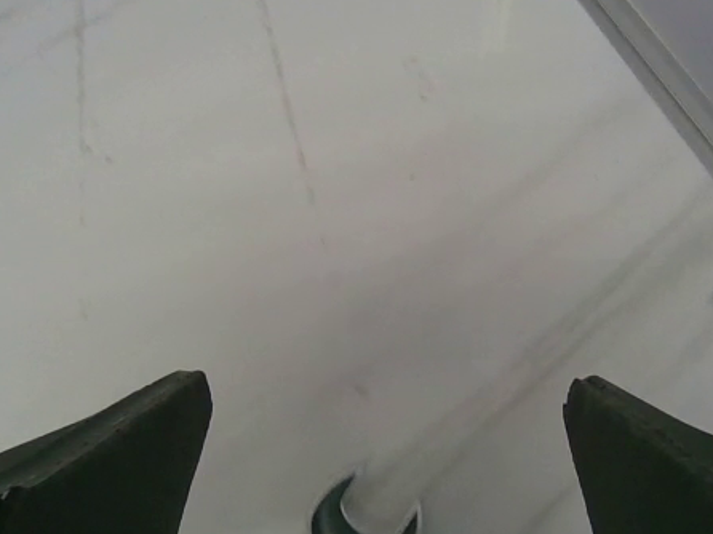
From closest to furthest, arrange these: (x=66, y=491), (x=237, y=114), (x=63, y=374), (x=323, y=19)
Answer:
(x=66, y=491) → (x=63, y=374) → (x=237, y=114) → (x=323, y=19)

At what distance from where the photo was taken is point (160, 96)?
0.968ft

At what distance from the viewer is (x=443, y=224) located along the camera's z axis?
0.834ft

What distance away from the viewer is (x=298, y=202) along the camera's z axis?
26.1cm

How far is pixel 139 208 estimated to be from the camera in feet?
0.848

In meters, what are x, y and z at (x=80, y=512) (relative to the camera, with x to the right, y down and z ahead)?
(-0.040, 0.035, 0.090)

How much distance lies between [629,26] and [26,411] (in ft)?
1.075

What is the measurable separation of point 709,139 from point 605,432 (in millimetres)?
213

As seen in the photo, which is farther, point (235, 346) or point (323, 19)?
point (323, 19)

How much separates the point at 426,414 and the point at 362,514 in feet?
0.130

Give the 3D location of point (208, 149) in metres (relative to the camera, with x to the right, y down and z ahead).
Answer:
(-0.063, -0.050, 0.277)

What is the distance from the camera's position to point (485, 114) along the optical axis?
0.291 meters

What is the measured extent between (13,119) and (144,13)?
87 mm

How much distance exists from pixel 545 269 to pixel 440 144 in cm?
7.6

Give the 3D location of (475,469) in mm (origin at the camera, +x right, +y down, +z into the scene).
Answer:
(38, 65, 195)

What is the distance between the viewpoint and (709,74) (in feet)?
0.957

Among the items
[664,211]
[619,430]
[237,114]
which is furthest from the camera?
[237,114]

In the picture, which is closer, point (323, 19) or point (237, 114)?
point (237, 114)

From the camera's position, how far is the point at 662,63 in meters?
0.307

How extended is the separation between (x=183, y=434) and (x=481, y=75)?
237mm

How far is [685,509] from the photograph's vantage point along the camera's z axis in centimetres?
8.6

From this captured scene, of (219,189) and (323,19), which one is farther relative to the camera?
(323,19)

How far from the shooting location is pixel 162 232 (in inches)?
9.90
